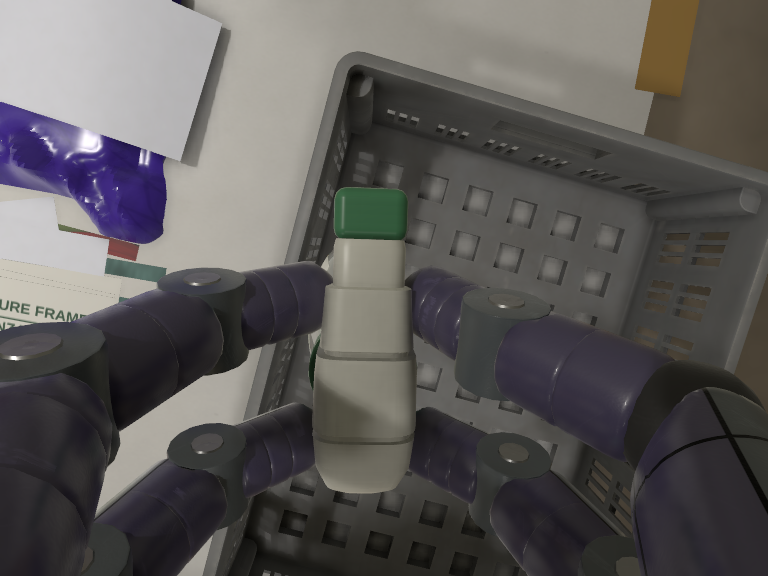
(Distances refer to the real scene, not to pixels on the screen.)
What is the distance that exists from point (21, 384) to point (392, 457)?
0.09 metres

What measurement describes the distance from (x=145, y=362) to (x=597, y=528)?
9.8 centimetres

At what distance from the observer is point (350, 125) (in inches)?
19.08

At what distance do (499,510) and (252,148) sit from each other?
1.561ft

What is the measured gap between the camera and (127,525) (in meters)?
0.11

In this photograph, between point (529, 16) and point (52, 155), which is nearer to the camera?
point (52, 155)

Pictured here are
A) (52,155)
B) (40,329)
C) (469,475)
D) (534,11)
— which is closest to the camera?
(40,329)

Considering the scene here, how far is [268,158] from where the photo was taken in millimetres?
533

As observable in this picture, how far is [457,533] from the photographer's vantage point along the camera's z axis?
0.56 metres

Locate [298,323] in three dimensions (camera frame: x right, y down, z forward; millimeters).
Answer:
(-21, 9, 130)

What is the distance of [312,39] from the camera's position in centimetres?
52.3

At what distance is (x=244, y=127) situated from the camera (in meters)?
0.53

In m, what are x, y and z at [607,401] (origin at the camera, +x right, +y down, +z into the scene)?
(0.038, 0.019, 0.090)

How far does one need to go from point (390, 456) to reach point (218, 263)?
0.45 m

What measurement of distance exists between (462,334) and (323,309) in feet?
0.12

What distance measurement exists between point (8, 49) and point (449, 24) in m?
0.41

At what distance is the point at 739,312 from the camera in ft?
1.28

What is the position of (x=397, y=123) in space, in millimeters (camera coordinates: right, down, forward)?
(13, -155, 499)

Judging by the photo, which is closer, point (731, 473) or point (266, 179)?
point (731, 473)

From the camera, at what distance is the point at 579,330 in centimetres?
10.1

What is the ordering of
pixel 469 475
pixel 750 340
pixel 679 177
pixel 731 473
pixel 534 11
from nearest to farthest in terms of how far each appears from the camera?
pixel 731 473, pixel 469 475, pixel 679 177, pixel 534 11, pixel 750 340

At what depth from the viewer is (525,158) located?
497 mm
